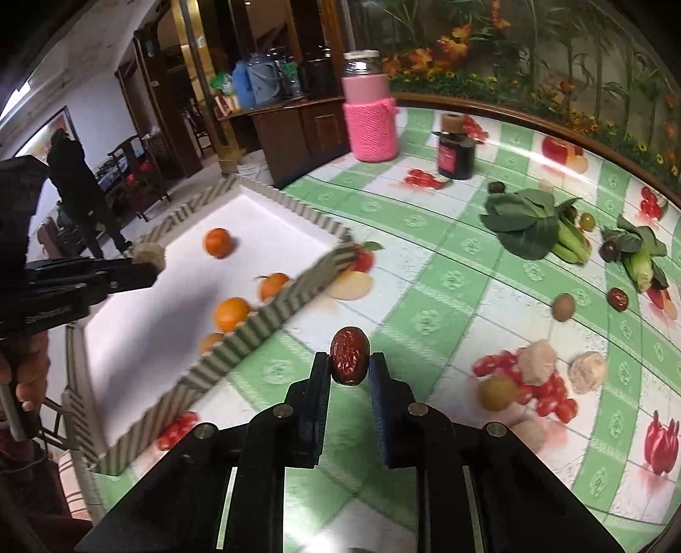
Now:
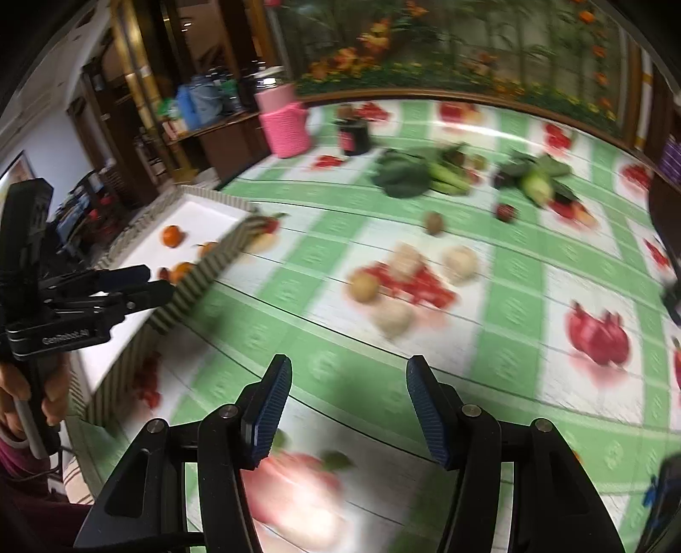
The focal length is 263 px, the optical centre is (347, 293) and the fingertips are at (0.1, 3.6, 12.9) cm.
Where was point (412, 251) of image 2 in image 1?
[551, 350]
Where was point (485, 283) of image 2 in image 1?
[600, 391]
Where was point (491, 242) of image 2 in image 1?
[607, 336]
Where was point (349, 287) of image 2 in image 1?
[475, 385]
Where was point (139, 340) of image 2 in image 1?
[170, 400]
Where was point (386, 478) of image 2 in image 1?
out of view
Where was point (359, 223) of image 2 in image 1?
[478, 283]
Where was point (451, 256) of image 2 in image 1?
[587, 364]
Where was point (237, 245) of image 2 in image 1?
[317, 283]
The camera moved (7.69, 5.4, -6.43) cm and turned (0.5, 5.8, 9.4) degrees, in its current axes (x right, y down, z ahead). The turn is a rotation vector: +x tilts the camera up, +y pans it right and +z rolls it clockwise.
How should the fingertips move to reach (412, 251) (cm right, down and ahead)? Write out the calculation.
Same point in image 1: (551, 350)
Lens distortion: too large to triangulate
Depth by eye ~ 21.6 cm
Right of the camera ~ 5.5 cm
Down from the camera ~ -3.6 cm
From the fingertips = (right, down, depth) - fingertips = (5.5, -3.6, 21.6) - (0.1, 3.6, 12.9) = (5.4, -7.2, 8.7) cm
If I closed now, would that point be between the fingertips? no
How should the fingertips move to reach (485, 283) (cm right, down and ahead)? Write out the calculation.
Same point in image 1: (600, 391)
Lens distortion: too large to triangulate
Depth by eye ~ 20.5 cm
Right of the camera ~ 12.0 cm
Down from the camera ~ -0.9 cm
From the fingertips = (right, down, depth) - fingertips = (12.0, -0.9, 20.5) - (0.1, 3.6, 12.9) = (11.9, -4.5, 7.6) cm
If I closed now, would that point be between the fingertips? no
